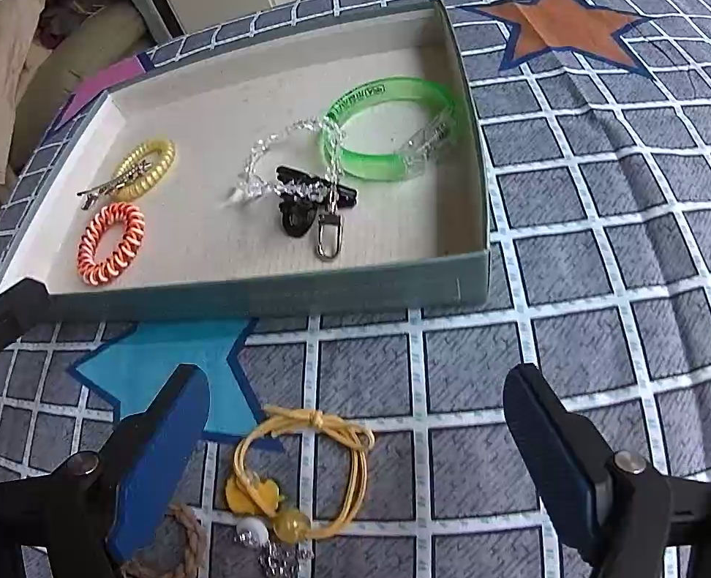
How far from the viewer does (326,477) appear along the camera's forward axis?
0.514 feet

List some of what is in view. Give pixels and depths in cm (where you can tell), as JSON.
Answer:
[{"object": "blue star", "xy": [170, 361]}, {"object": "brown braided band", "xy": [188, 548]}, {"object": "yellow cord hair tie", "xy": [305, 467]}, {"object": "orange star", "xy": [568, 28], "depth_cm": 25.8}, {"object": "shallow tray", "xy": [294, 299], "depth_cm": 17.9}]

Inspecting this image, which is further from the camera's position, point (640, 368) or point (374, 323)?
point (374, 323)

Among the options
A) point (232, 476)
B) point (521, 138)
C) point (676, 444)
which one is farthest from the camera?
point (521, 138)

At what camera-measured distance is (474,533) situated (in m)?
0.134

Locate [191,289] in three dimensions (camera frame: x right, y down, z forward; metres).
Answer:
(-0.067, 0.001, 0.175)

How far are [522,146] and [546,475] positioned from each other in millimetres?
176

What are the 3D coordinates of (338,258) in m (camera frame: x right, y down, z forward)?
(-0.008, -0.014, 0.204)

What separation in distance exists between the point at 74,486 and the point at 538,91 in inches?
10.82

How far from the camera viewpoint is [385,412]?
16.4 cm

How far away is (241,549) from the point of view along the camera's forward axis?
0.486 ft

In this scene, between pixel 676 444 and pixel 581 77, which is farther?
pixel 581 77

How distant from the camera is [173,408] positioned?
9.5 cm

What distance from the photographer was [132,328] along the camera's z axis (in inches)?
8.57

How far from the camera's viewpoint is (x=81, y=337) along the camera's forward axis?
0.738ft

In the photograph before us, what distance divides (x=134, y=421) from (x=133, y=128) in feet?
1.061

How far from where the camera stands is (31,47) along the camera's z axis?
77.6 cm

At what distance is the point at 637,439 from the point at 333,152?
179mm
